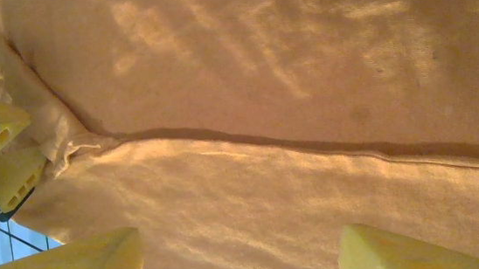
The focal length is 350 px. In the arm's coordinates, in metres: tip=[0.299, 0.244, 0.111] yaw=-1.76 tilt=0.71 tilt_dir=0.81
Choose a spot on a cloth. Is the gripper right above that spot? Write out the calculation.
Cloth: pixel (246, 79)
Spot straight below the gripper: (350, 169)
Error right in the picture: about -0.059 m
Error up in the picture: about 0.044 m
Picture right, in the arm's axes = (cos(yaw), sin(yaw)) = (cos(-1.76), sin(-1.76)) = (-0.188, -0.982)
Picture up, in the arm's axes = (-sin(yaw), cos(yaw)) = (0.982, -0.188)
Move = error right * picture right + error up * picture up = -0.059 * (-0.188, -0.982) + 0.044 * (0.982, -0.188) = (0.054, 0.050) m
New position = tip + move = (0.299, 0.244) + (0.054, 0.050) = (0.353, 0.294) m
Length of the move = sqrt(0.054^2 + 0.050^2) = 0.074 m
Lined up (within 0.02 m)? 0.074 >= 0.02, so no
